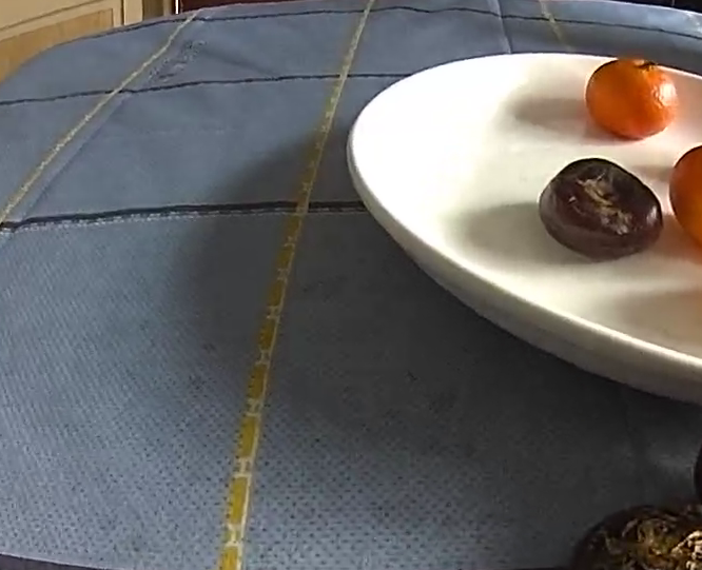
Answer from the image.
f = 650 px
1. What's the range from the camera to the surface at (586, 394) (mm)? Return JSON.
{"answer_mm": 178}
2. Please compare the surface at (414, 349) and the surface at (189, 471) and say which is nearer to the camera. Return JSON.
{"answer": "surface at (189, 471)"}
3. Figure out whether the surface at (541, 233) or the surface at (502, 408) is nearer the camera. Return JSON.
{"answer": "surface at (502, 408)"}
